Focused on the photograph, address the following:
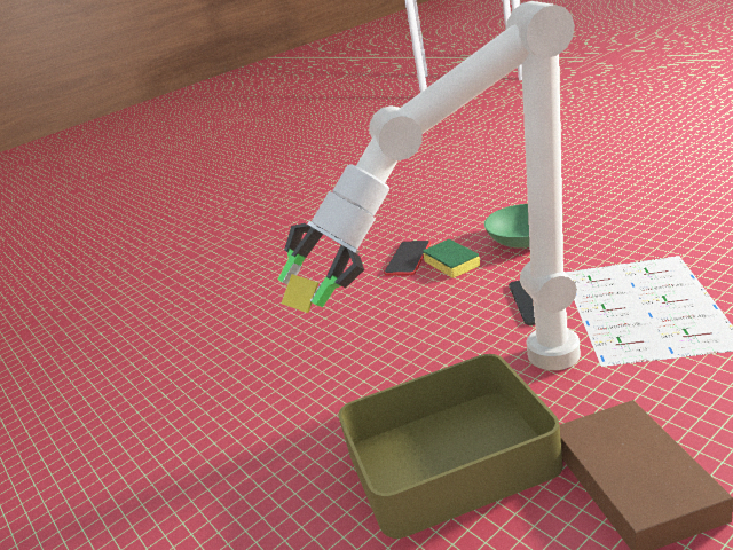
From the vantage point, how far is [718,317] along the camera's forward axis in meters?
1.06

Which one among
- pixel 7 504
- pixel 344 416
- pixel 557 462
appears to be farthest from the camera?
pixel 7 504

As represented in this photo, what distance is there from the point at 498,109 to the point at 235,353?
144.3 cm

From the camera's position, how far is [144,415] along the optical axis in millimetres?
1145

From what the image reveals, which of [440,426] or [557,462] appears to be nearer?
[557,462]

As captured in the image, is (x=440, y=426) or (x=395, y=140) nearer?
(x=395, y=140)

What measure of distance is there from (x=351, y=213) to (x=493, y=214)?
64.3 cm

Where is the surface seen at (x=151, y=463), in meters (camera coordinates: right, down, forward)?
(-0.340, 0.298, 1.029)

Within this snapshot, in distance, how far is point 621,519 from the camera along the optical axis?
0.74m

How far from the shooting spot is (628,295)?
1.17 m

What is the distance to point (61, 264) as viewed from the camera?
1.87 metres

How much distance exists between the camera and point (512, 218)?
1.47 meters

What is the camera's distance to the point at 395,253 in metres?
1.47

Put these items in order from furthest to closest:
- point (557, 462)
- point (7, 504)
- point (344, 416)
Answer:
1. point (7, 504)
2. point (344, 416)
3. point (557, 462)

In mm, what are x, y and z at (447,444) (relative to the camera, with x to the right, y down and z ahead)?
(114, 239, 936)

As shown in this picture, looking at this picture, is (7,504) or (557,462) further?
(7,504)

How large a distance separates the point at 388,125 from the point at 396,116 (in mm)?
16

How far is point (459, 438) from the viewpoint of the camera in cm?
94.1

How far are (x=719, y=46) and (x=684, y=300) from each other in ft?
5.56

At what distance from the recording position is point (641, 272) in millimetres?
1224

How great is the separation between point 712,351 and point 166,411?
888 millimetres

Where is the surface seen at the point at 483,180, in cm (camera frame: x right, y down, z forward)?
(31.2, -25.2, 176.0)

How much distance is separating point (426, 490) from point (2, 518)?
66.7 cm
